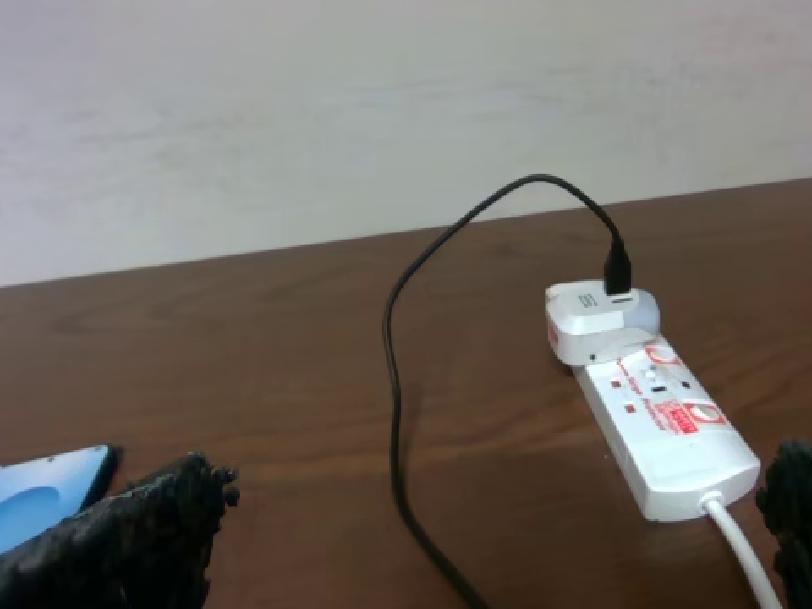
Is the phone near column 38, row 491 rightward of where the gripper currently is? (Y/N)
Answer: N
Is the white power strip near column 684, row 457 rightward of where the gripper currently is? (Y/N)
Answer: Y
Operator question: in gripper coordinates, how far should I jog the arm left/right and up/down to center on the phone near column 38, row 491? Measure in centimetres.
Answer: 26.3 left, then 16.5 down
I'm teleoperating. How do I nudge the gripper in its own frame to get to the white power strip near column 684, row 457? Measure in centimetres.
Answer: 10.4 right, then 11.7 down, then 15.0 forward
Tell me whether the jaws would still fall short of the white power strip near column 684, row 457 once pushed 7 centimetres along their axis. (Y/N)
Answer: Y
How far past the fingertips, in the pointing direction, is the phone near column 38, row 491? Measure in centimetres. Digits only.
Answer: 17.3
